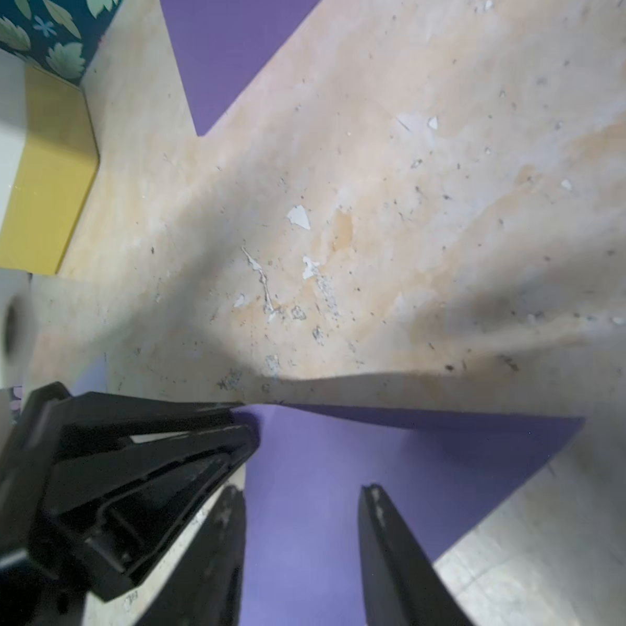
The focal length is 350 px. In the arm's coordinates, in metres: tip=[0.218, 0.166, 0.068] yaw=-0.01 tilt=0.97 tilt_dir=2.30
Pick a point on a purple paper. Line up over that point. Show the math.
Purple paper: at (229, 35)
Going straight down, the gripper lands at: (392, 470)
Offset right in the picture ≈ -0.079 m
Offset up in the picture ≈ 0.217 m
Picture right, in the arm's axes = (cos(yaw), sin(yaw)) = (cos(-0.01), sin(-0.01)) = (1.000, -0.010)
Picture up, in the arm's axes = (-sin(yaw), cos(yaw)) = (0.010, 1.000)
Move = offset right × picture right + offset up × picture up = -0.079 × (1.000, -0.010) + 0.217 × (0.010, 1.000) = (-0.077, 0.218) m
Goal = tip + move = (0.218, 0.166) + (-0.077, 0.218) = (0.141, 0.384) m
Distance to move = √((-0.077)² + 0.218²) = 0.231 m
Lined up before moving (within 0.02 m)? 0.231 ≥ 0.02, so no
